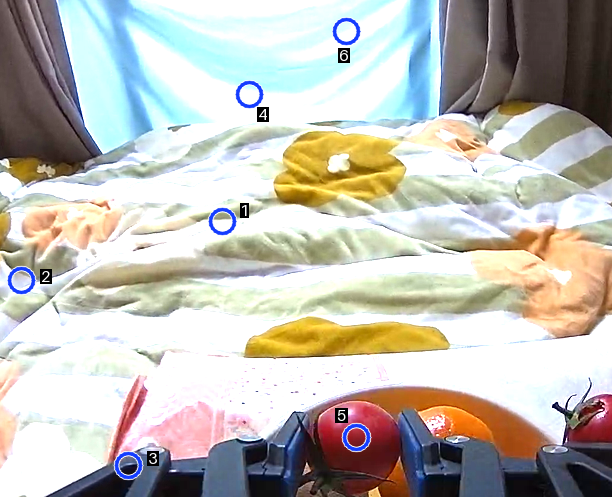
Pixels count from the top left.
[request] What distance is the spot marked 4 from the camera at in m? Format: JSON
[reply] {"answer_m": 1.362}
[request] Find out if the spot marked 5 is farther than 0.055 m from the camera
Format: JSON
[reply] {"answer": true}
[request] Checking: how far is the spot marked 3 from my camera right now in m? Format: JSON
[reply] {"answer_m": 0.086}
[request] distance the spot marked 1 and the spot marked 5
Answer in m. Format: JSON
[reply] {"answer_m": 0.723}
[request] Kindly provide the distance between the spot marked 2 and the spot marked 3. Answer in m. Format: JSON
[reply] {"answer_m": 0.854}
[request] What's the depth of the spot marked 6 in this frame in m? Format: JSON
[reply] {"answer_m": 1.268}
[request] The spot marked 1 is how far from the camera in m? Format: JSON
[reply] {"answer_m": 0.818}
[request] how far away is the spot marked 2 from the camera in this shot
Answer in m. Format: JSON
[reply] {"answer_m": 0.757}
